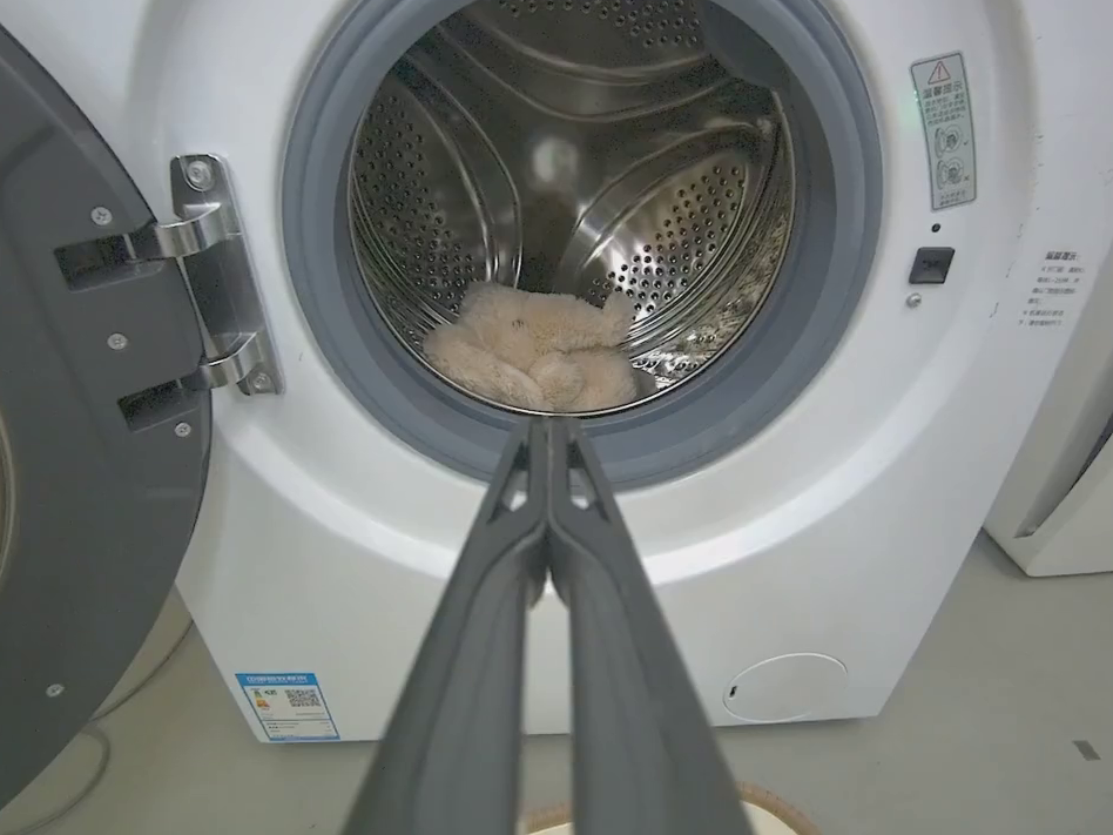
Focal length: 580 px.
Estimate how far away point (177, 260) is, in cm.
31.1
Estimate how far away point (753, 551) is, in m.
0.436
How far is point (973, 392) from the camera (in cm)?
37.1
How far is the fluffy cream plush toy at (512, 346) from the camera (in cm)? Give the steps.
Physical span ≈ 19.1 cm
Endpoints: (427, 339), (626, 356)
Span in pixels = √((626 - 427)² + (356 - 339)²) = 200 px
Depth = focal length × physical span / span in pixels = 580 × 19.1 / 200 = 55.4 cm
